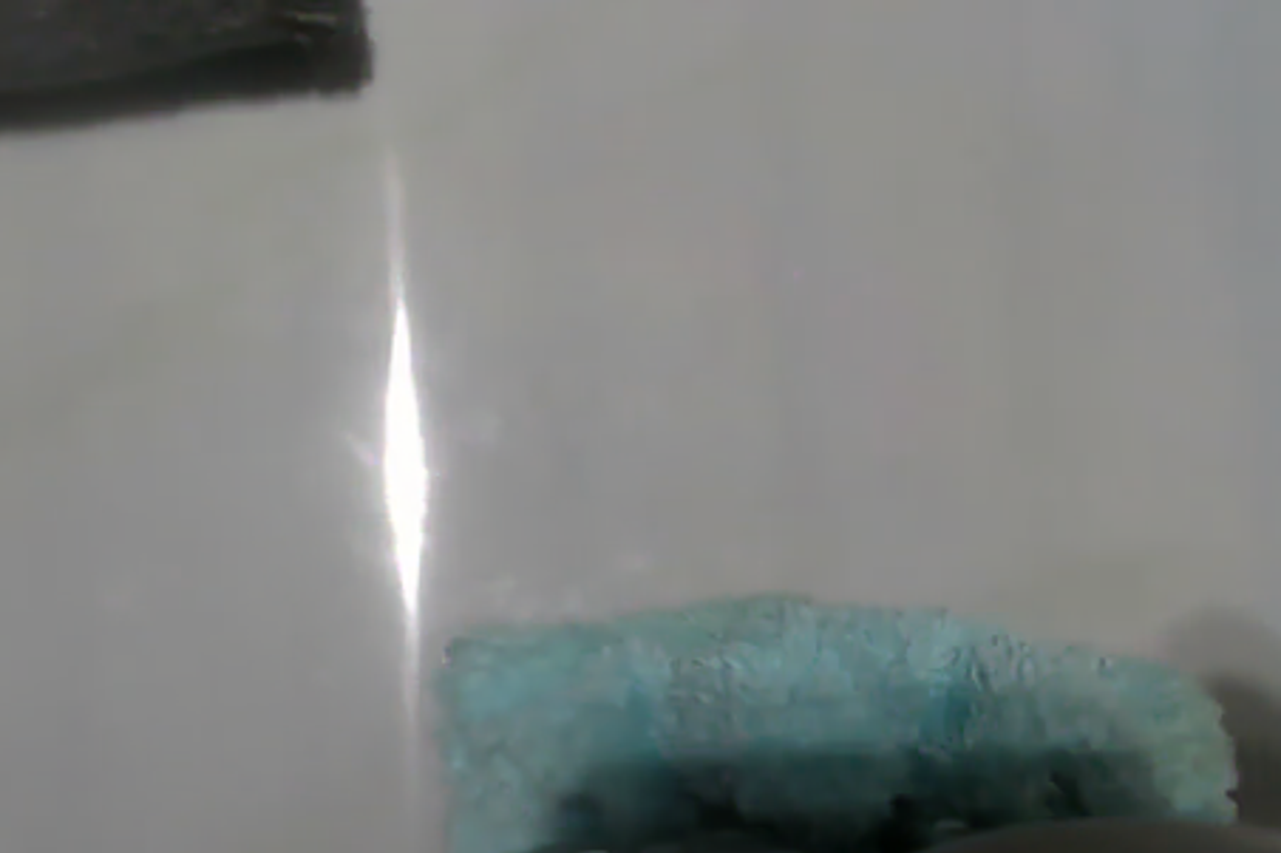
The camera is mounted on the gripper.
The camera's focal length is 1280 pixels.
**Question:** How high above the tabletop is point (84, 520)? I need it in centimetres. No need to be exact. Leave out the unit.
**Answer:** 0

